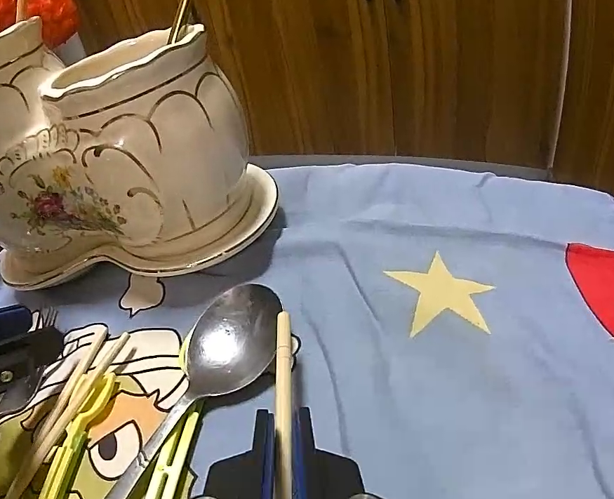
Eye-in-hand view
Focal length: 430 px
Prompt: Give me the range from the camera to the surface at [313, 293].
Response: 20.2 cm

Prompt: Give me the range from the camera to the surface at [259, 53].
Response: 96.1 cm

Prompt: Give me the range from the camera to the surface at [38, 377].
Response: 18.6 cm

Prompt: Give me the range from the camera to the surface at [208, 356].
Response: 16.5 cm

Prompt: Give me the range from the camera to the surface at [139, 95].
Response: 15.4 cm

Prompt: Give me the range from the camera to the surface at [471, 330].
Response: 17.0 cm

